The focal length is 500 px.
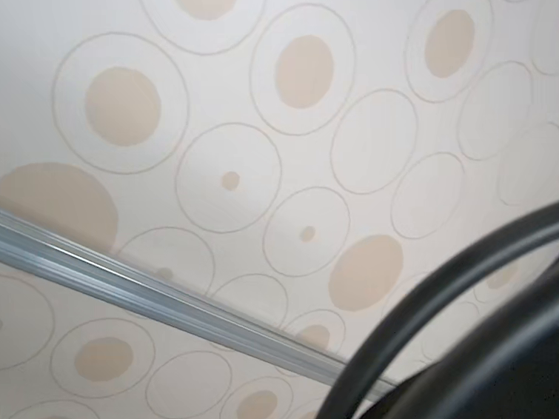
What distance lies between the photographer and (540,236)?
3.06 inches

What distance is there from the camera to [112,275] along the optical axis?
1.436 feet

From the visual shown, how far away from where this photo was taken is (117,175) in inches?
17.14

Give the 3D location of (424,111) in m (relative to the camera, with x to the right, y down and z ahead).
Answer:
(0.152, -0.092, 0.537)

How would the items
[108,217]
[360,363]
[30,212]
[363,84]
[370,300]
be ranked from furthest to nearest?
[370,300], [363,84], [108,217], [30,212], [360,363]

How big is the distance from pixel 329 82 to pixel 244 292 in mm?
221

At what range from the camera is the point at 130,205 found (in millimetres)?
451

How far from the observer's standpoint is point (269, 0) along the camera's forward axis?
0.427 m

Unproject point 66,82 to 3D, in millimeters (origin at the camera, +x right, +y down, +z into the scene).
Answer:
(-159, -85, 392)

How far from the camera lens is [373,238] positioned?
58.4 cm

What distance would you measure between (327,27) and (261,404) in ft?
1.427

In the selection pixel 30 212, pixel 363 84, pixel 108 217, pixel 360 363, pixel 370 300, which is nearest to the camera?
pixel 360 363

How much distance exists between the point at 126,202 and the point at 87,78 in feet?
0.330

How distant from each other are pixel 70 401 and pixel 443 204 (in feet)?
1.570

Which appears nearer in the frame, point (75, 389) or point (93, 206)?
point (93, 206)

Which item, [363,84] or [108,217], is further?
[363,84]

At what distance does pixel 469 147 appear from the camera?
58.5 cm

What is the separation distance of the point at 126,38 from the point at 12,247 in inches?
6.83

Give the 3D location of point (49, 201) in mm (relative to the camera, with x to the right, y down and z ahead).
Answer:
(-191, -3, 421)

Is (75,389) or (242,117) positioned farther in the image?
(75,389)

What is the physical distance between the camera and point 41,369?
48.6cm

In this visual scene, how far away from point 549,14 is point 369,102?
0.722ft

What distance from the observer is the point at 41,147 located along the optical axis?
0.402 meters
